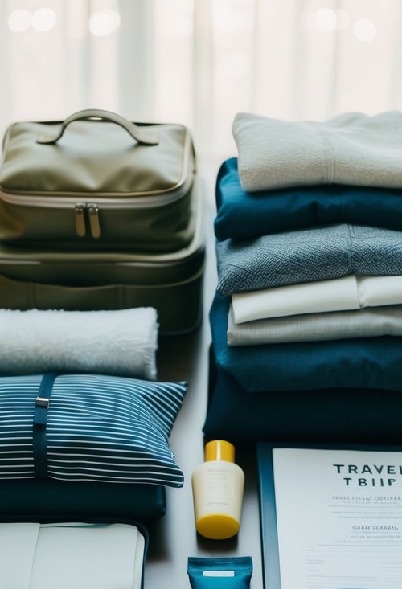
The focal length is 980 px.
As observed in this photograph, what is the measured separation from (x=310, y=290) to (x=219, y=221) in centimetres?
16

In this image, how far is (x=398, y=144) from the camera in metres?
1.42

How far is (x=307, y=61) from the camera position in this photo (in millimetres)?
2594

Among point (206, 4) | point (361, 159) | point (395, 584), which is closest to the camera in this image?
point (395, 584)

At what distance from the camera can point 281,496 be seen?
121cm

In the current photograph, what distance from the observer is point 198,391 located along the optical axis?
1384 mm

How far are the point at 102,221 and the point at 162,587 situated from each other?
557 millimetres

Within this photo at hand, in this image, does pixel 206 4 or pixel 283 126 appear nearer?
pixel 283 126

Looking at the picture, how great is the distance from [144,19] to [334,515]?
1656mm

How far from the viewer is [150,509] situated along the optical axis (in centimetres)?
115

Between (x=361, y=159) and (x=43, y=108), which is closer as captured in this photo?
(x=361, y=159)

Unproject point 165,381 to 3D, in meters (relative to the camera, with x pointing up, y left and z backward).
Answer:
(-0.13, 0.05, -1.41)

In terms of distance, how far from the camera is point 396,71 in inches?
102

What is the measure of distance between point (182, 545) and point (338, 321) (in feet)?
1.13

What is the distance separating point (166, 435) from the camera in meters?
1.23

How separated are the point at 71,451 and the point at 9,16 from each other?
1.69 m

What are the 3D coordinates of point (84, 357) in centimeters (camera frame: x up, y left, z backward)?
(-9, 16, -133)

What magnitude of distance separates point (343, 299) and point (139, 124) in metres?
0.55

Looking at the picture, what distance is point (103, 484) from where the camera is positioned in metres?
1.15

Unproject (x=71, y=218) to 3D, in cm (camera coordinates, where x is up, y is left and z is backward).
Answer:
(11, 19, -143)

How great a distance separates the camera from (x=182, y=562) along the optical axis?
1.14m

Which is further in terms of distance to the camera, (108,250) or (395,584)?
(108,250)

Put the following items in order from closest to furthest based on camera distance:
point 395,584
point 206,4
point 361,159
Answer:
point 395,584, point 361,159, point 206,4
